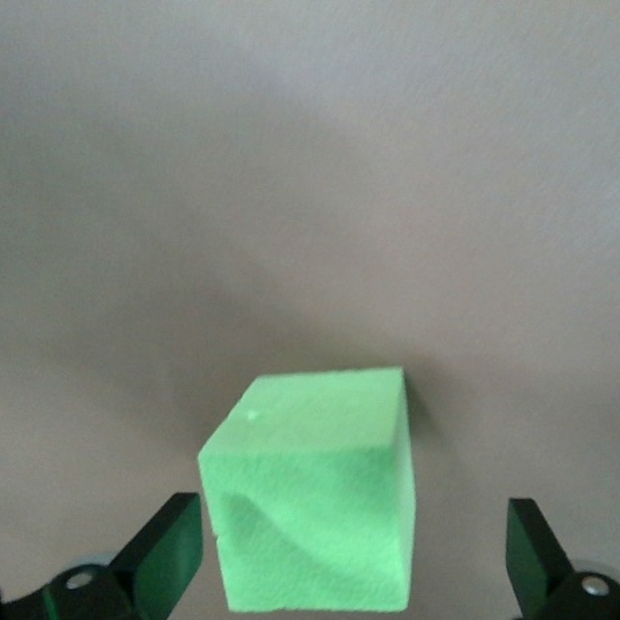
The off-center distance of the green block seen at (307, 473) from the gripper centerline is 13 mm to the left.
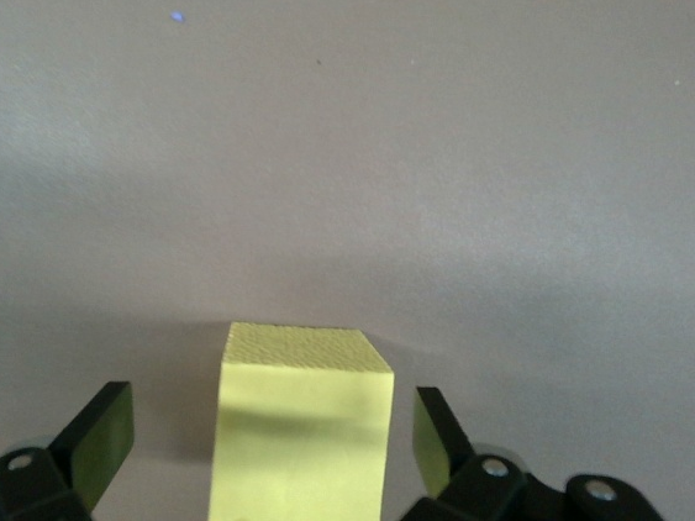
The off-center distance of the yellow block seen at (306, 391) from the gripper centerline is 11 mm to the right.
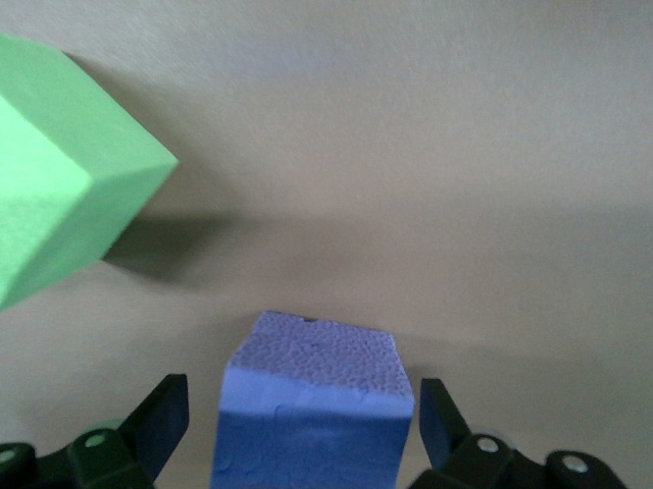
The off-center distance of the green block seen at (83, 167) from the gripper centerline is 54 mm to the left.
